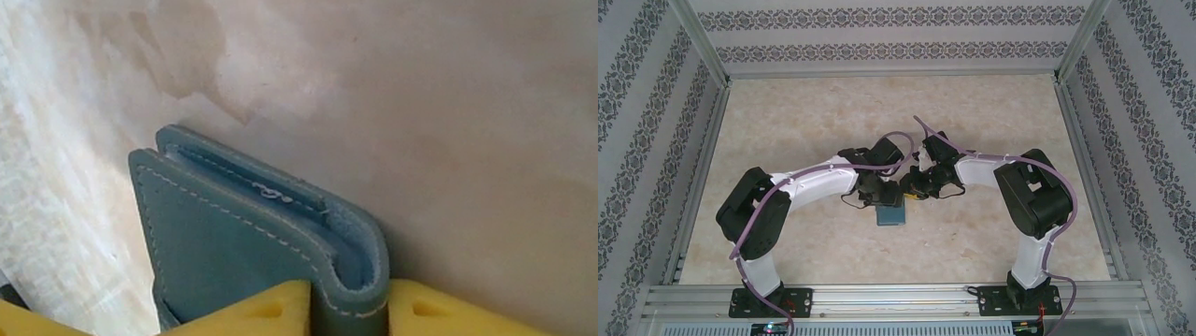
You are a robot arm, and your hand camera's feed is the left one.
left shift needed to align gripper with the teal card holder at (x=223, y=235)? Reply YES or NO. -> YES
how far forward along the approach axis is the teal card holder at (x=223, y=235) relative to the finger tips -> The teal card holder at (x=223, y=235): 1.3 cm.
